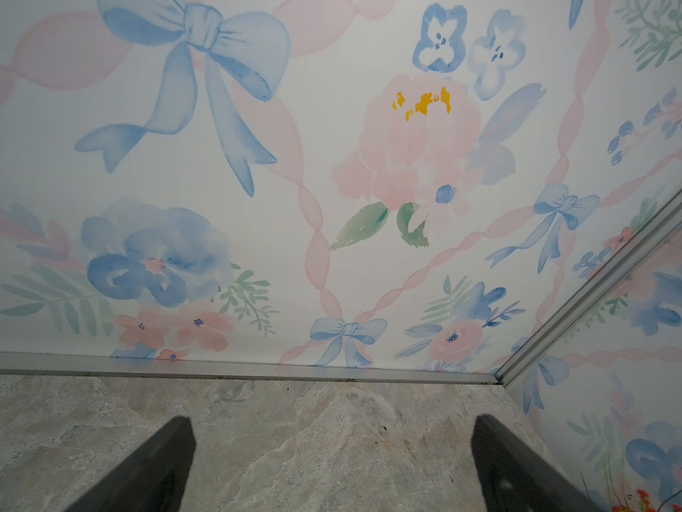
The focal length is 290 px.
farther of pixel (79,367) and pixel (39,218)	pixel (79,367)
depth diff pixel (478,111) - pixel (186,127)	0.082 m
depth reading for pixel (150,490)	0.069 m
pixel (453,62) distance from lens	0.318 m
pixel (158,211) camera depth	0.307 m
